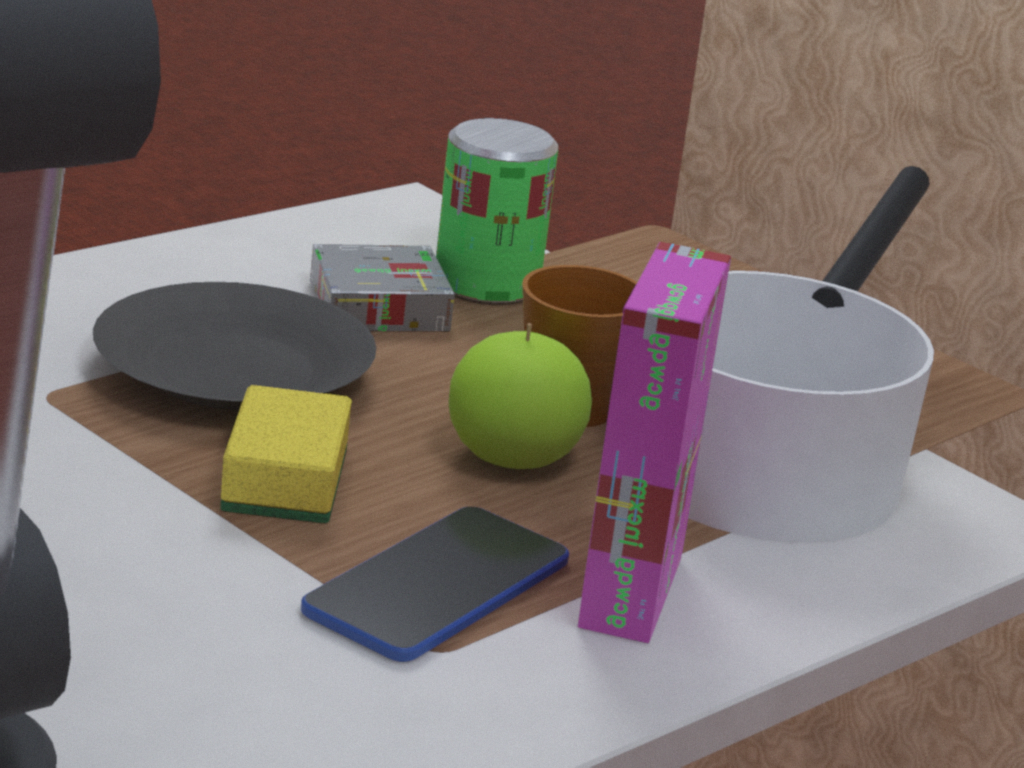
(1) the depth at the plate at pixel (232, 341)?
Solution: 146 cm
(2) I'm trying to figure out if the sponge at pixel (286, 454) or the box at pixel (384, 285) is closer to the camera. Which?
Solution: the sponge
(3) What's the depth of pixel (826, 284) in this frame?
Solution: 142 cm
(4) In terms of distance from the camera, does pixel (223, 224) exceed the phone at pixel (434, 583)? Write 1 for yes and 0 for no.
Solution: 1
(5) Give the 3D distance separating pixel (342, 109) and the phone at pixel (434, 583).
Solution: 352 cm
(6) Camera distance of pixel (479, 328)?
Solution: 153 cm
